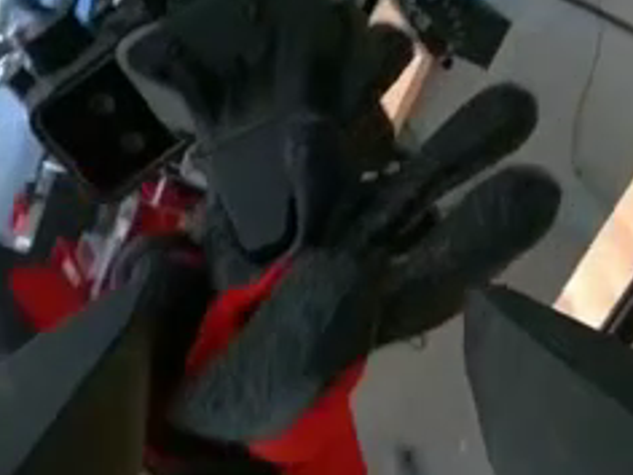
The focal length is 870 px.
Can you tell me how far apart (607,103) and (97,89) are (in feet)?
8.864

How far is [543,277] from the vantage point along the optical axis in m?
2.729

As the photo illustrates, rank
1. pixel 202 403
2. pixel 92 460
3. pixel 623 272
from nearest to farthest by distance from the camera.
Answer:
pixel 92 460
pixel 202 403
pixel 623 272

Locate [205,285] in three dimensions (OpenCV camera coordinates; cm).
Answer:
(-2.6, 1.1, 20.1)

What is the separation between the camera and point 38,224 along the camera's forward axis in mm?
5297

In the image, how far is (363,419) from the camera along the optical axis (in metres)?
3.801

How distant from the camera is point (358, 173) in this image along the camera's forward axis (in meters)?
0.211

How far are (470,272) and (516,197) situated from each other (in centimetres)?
1.9

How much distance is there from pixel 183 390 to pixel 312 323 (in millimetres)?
32

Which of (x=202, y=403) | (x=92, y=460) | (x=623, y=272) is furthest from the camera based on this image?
(x=623, y=272)

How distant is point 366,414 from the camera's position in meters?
3.776

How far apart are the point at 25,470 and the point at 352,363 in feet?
0.383

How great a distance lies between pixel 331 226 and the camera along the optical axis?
0.197 m

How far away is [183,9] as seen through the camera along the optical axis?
0.233 metres

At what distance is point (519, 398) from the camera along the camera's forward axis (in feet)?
0.304

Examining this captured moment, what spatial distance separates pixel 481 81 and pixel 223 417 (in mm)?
3812

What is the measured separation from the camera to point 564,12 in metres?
3.287

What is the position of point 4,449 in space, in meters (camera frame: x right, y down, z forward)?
(-0.024, 0.016, 0.065)

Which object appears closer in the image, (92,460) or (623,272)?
(92,460)

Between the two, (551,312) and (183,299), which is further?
(183,299)

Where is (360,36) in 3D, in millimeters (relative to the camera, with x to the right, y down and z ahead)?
(12, -55, 238)

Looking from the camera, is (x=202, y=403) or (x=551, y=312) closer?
(x=551, y=312)

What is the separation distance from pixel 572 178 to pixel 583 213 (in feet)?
0.827
